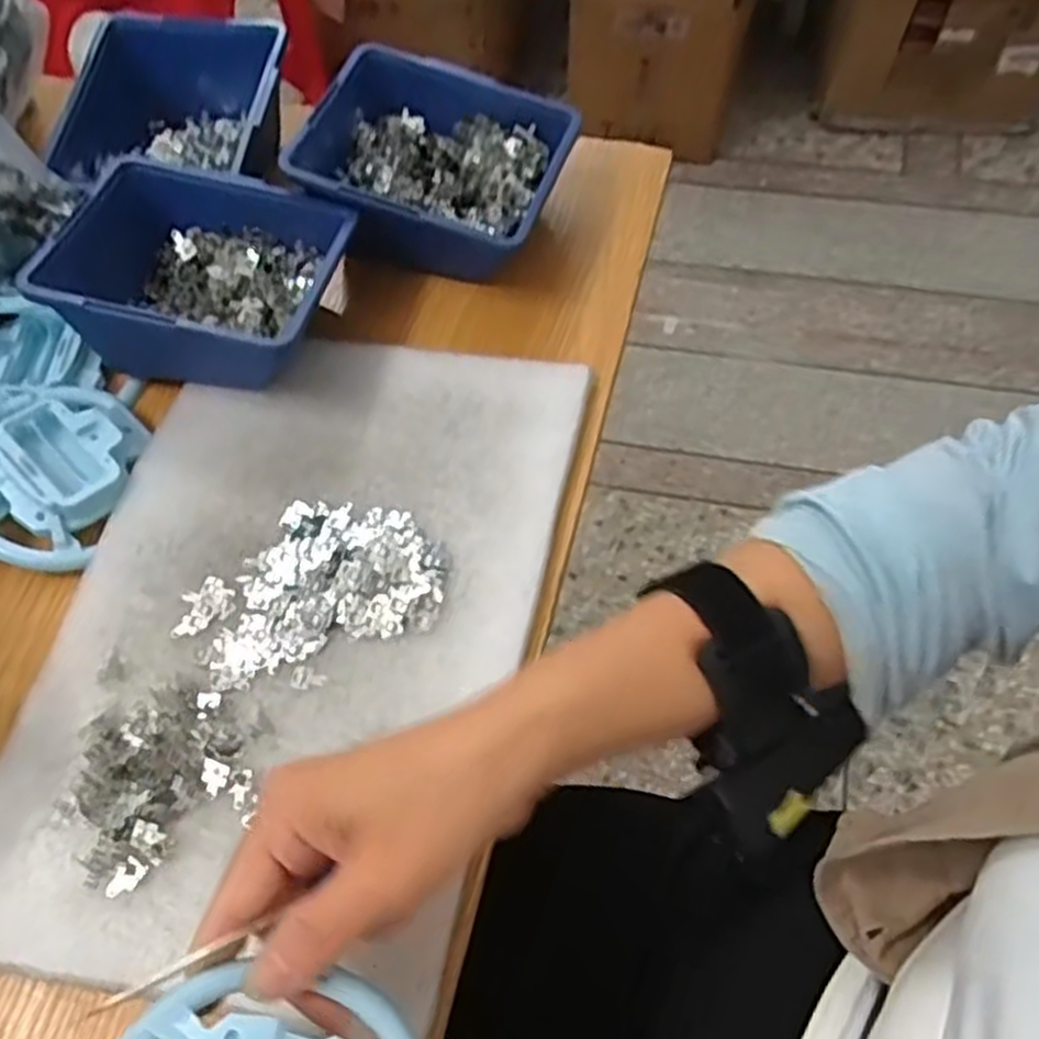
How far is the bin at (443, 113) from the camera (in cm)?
50.2
